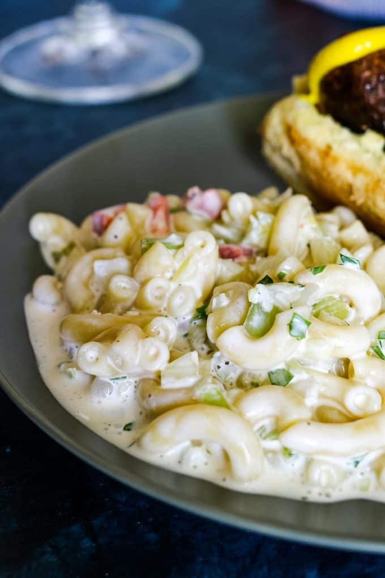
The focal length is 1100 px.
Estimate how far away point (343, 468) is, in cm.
25.2
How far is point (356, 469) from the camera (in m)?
0.253
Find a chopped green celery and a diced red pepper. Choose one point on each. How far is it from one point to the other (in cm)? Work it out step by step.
Chopped green celery: pixel (165, 241), depth ≈ 29.3 cm
Diced red pepper: pixel (159, 215), depth ≈ 31.8 cm
Difference across the image ≈ 0.9 cm
Depth difference = 31.8 - 29.3 = 2.5 cm
Straight-line distance = sqrt(difference across the image^2 + depth difference^2) = sqrt(0.9^2 + 2.5^2) = 2.7 cm
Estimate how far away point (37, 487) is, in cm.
26.5
